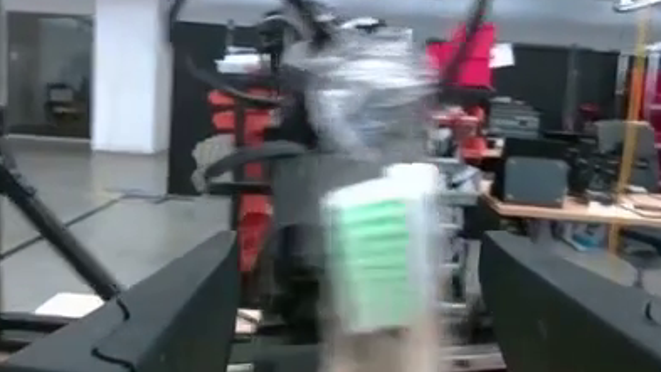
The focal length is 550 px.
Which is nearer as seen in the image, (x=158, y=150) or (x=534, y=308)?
(x=534, y=308)

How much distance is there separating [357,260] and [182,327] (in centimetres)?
13.3

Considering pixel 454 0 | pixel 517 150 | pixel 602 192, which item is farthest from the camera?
pixel 454 0

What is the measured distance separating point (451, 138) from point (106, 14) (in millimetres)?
4279

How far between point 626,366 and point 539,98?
209.40 inches

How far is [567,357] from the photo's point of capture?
0.260 feet

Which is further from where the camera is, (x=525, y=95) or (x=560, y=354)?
(x=525, y=95)

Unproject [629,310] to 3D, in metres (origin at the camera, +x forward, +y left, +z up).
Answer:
(0.073, -0.039, -0.016)

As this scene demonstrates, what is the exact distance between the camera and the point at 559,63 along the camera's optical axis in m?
4.944

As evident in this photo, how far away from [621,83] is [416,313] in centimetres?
538.7

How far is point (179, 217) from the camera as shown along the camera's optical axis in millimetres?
4404

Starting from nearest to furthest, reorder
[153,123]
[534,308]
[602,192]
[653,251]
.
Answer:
[534,308]
[602,192]
[653,251]
[153,123]

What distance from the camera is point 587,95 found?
194.58 inches

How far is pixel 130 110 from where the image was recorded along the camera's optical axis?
5346 millimetres

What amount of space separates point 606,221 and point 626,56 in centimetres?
339.1

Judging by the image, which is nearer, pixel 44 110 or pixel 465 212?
pixel 465 212

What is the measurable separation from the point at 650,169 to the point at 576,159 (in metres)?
0.801

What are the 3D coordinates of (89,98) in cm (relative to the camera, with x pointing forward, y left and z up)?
(527.9, 241.3, 87.6)

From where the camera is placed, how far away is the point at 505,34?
198.45 inches

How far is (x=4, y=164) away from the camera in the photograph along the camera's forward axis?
0.604m

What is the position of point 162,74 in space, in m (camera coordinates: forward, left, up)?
(5.337, 1.698, 1.118)

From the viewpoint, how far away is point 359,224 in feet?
0.657

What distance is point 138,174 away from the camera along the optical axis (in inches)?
202.99
